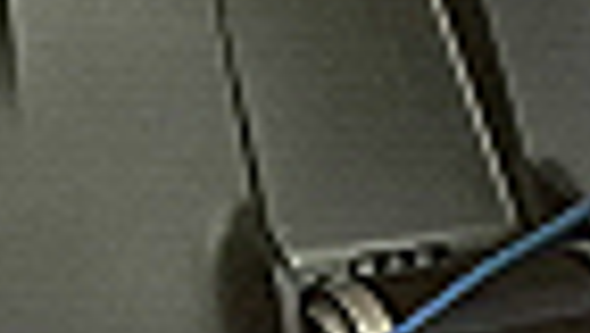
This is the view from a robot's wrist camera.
The distance of the surface at x=569, y=237 from the surface at x=560, y=37 is about 15.3 centimeters.
Of the surface at x=186, y=54 and the surface at x=544, y=79, the one sitting further away is the surface at x=544, y=79.
Of the two, the surface at x=153, y=320 and the surface at x=569, y=237, the one nearest the camera is the surface at x=153, y=320.
Of the surface at x=560, y=37 and the surface at x=245, y=262, the more remote from the camera is the surface at x=560, y=37.
The picture puts the surface at x=128, y=79 at a depth of 43.8 centimeters.
